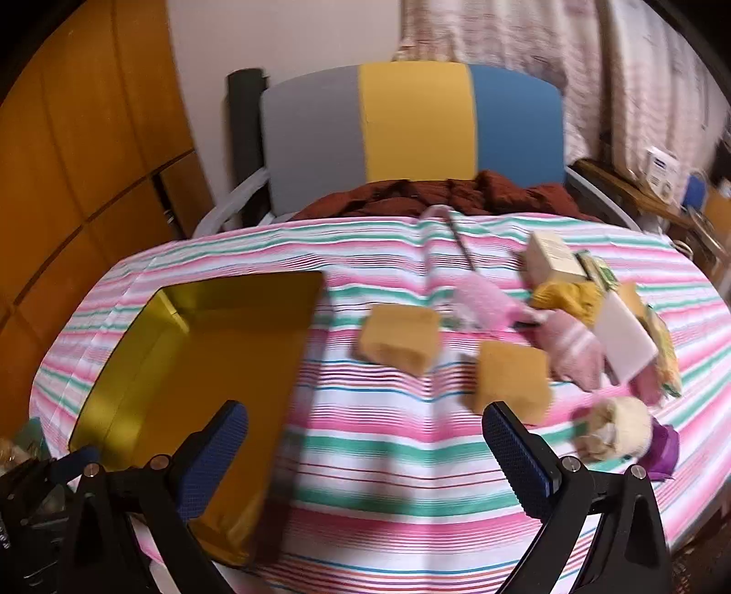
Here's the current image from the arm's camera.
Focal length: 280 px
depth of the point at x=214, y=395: 251 millimetres
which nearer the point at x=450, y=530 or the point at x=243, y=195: The point at x=450, y=530
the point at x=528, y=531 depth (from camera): 133 millimetres
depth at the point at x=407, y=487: 177 millimetres
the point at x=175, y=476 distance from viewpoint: 57 millimetres
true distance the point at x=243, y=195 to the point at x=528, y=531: 970 millimetres
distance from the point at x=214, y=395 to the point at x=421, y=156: 890 millimetres
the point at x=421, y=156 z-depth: 798 millimetres
